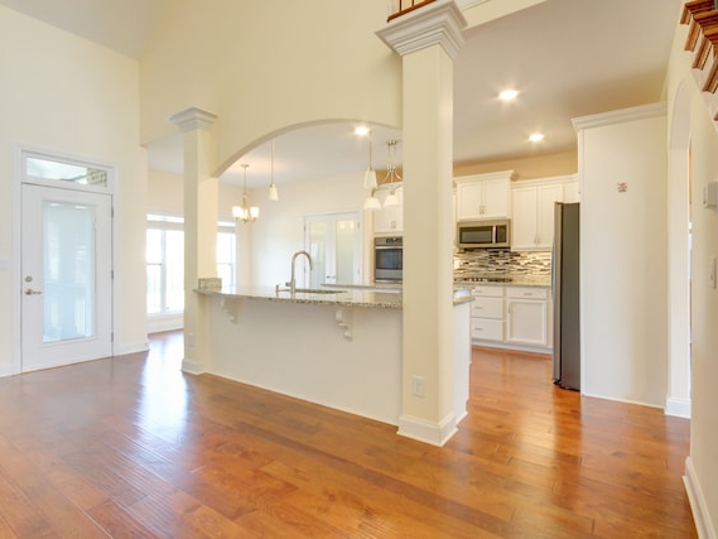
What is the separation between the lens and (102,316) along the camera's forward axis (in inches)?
185

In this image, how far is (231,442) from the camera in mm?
2493

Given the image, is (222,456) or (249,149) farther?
(249,149)

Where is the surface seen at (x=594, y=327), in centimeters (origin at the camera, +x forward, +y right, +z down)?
(338, 208, 51)

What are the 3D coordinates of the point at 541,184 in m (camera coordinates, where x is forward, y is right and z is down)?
(5.36, 2.56, -1.18)

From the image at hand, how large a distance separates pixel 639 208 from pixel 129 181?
5.62m

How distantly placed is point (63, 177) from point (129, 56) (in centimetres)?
178

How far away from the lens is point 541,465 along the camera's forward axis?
7.31 feet

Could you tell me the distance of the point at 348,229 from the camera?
6.94 m

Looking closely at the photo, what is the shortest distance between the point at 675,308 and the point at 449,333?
6.07ft

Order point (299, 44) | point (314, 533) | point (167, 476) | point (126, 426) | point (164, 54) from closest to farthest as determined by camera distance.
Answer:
point (314, 533), point (167, 476), point (126, 426), point (299, 44), point (164, 54)

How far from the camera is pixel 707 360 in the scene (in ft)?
5.67

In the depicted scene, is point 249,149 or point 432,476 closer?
point 432,476

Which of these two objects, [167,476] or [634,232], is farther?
[634,232]

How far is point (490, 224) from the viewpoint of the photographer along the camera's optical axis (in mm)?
5677

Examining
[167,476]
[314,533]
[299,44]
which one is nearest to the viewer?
[314,533]

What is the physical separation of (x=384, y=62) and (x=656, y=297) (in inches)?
113

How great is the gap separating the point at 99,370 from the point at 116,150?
2.69 metres

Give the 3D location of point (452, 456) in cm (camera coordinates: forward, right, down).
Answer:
(233, 57, 114)

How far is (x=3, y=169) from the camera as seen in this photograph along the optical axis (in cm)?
391

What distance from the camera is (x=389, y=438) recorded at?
2.55 meters

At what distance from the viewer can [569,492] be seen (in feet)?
6.43

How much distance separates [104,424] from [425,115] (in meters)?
3.15
